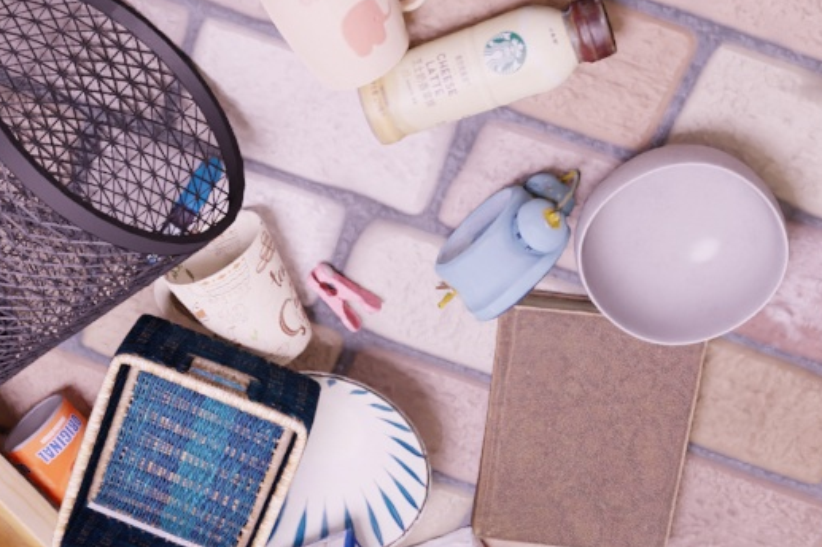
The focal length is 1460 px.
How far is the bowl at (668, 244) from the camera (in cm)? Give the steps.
Endpoints: (574, 244), (789, 244)
Actual size ≈ 14.3 cm
Size in pixels = 789 - 574 = 215 px
Distance = focal length × actual size / size in pixels = 1460 × 14.3 / 215 = 97.1 cm
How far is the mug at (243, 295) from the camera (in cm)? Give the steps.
Endpoints: (201, 249), (294, 360)
Actual size ≈ 10.5 cm
Size in pixels = √((294 - 201)² + (360 - 249)²) = 145 px
Distance = focal length × actual size / size in pixels = 1460 × 10.5 / 145 = 105.7 cm
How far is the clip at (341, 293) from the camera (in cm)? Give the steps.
Endpoints: (309, 272), (362, 323)
Actual size ≈ 5.4 cm
Size in pixels = √((362 - 309)² + (323 - 272)²) = 74 px
Distance = focal length × actual size / size in pixels = 1460 × 5.4 / 74 = 106.5 cm
